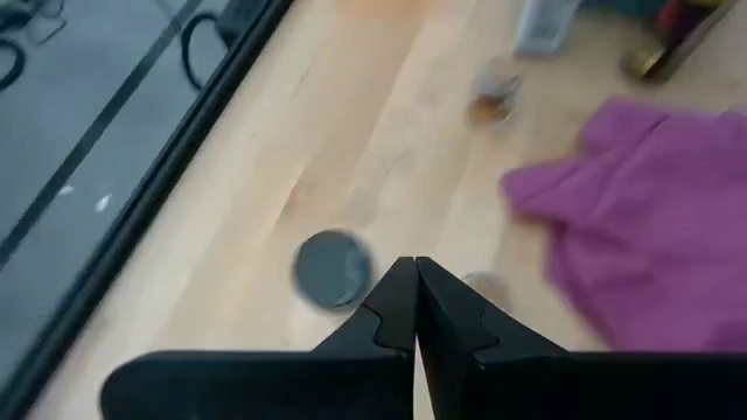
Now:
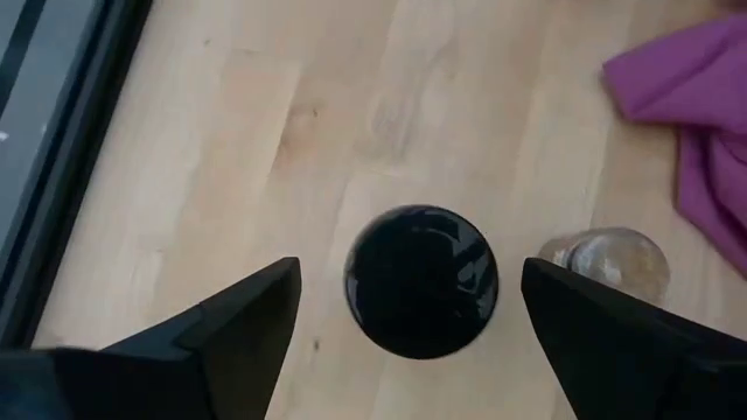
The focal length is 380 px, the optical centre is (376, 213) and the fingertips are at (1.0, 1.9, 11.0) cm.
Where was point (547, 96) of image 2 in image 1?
[466, 191]
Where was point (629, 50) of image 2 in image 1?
[519, 167]
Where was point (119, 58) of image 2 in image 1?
[193, 143]
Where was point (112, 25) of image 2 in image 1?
[195, 122]
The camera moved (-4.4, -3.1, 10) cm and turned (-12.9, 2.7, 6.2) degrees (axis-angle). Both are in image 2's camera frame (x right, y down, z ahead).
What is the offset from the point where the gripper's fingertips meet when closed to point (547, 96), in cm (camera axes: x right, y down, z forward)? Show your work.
In image 1: (466, 191)
Lens distortion: small
Corrected for the turn = (466, 191) rotated by (12.9, -2.7, -6.2) degrees = (443, 94)
Shift in x = 443 − 547 = -104 px
Pixels from centre = 443 − 376 = 67 px
Depth = (focal length × move right − pixels from centre × move ahead) / shift = (380 × (-4.4) − 67 × 10) / (-104) = (-1672 − 670) / (-104) = -2342 / (-104) = 22.5 cm
Right of the camera ≈ 10.3 cm
Down from the camera ≈ -7.0 cm
From the fingertips = (right, down, depth) − fingertips = (10.3, -7.0, 22.5) − (1.0, 1.9, 11.0) = (9.3, -8.9, 11.5) cm
Would the fingertips close on that exact spot? no
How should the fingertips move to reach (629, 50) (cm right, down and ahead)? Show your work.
In image 1: (519, 167)
Lens distortion: small
Corrected for the turn = (519, 167) rotated by (12.9, -2.7, -6.2) degrees = (496, 63)
Shift in x = 496 − 629 = -133 px
Pixels from centre = 496 − 376 = 120 px
Depth = (focal length × move right − pixels from centre × move ahead) / shift = (380 × (-4.4) − 120 × 10) / (-133) = (-1672 − 1200) / (-133) = -2872 / (-133) = 21.6 cm
Right of the camera ≈ 14.6 cm
Down from the camera ≈ -9.4 cm
From the fingertips = (right, down, depth) − fingertips = (14.6, -9.4, 21.6) − (1.0, 1.9, 11.0) = (13.6, -11.3, 10.6) cm
Would the fingertips close on that exact spot? no
